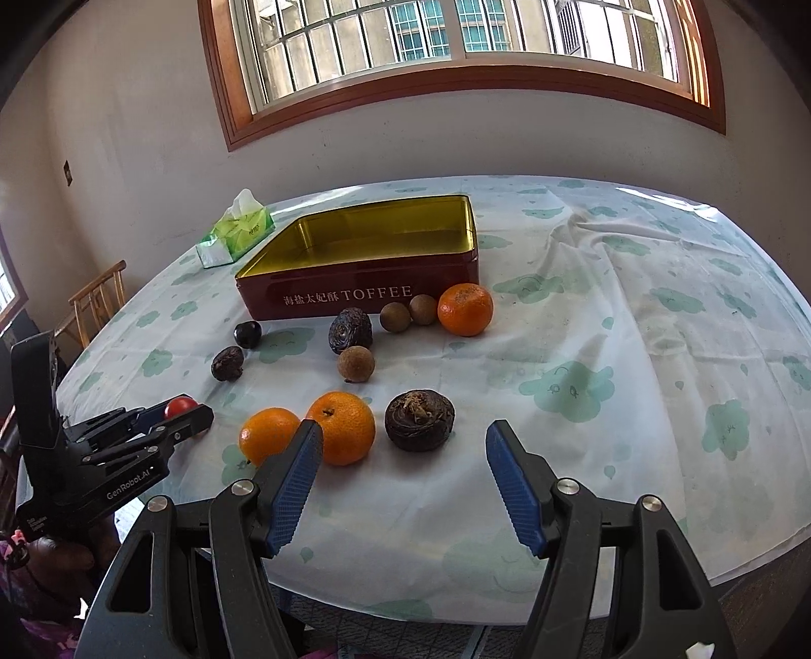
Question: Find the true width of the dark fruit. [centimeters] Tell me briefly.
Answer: Probably around 3.7 centimeters.

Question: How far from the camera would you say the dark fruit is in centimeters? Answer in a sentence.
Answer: The dark fruit sits about 15.7 centimeters away.

